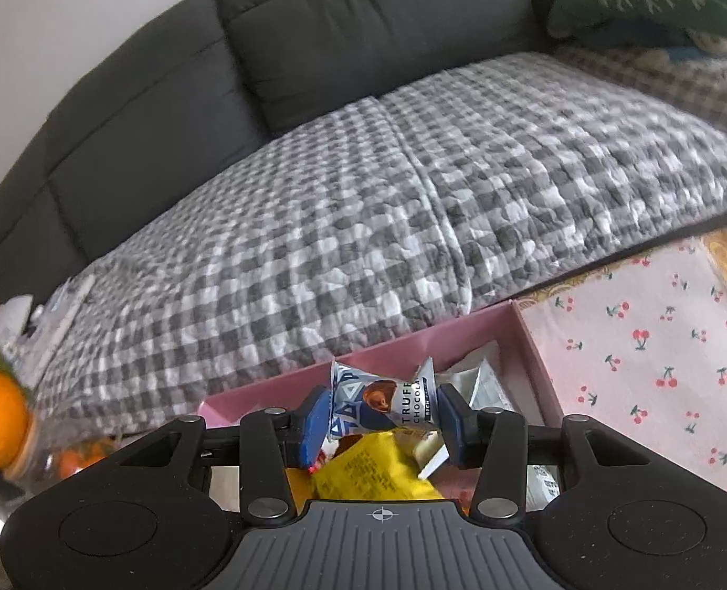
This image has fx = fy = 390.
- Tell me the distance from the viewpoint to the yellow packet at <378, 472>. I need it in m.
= 0.185
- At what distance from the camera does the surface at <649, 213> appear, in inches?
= 9.1
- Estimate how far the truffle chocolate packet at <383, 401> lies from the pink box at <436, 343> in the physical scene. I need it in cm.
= 11.8
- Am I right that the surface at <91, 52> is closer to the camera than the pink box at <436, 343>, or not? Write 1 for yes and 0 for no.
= 0
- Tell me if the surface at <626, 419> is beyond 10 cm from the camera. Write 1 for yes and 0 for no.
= 1
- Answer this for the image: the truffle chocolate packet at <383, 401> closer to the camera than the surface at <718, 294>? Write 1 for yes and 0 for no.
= 1
